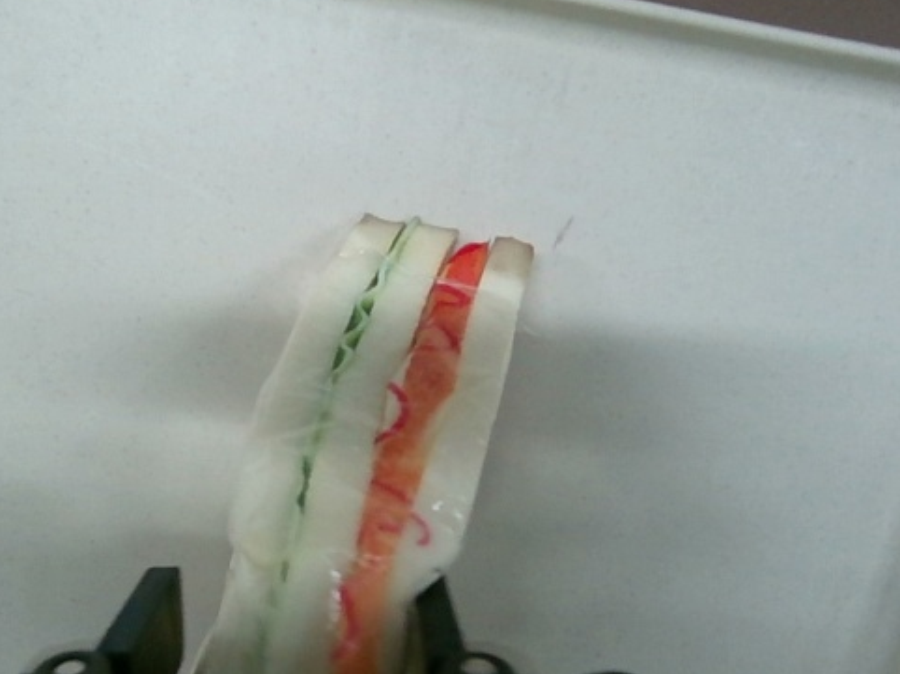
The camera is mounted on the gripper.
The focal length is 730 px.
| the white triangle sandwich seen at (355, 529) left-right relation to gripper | right |
